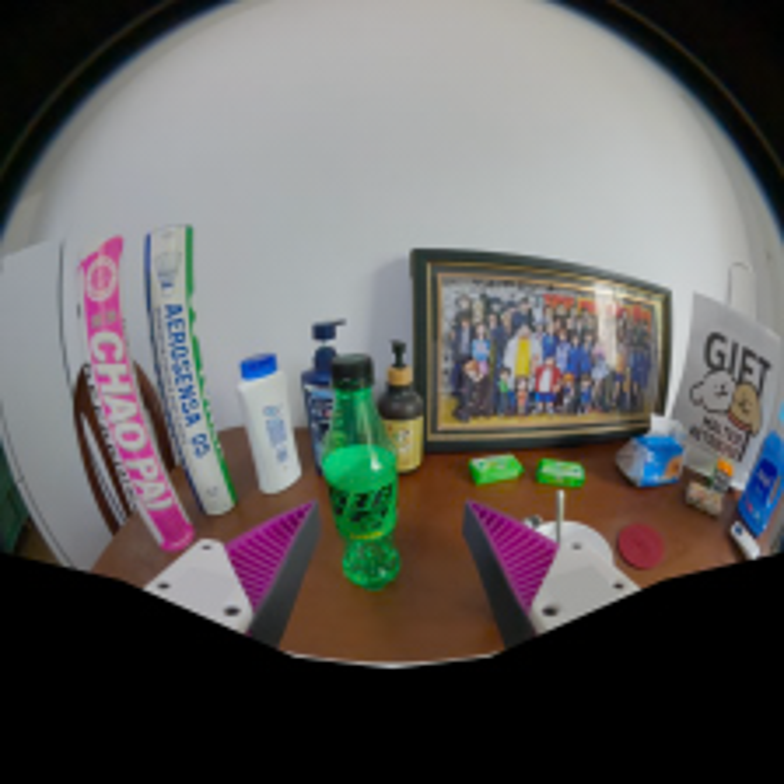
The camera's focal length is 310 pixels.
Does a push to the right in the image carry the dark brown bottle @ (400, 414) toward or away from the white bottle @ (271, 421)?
away from
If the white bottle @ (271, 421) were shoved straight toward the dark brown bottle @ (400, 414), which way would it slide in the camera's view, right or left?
right
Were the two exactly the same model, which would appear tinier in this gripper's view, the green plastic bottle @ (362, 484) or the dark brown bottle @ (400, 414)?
the dark brown bottle
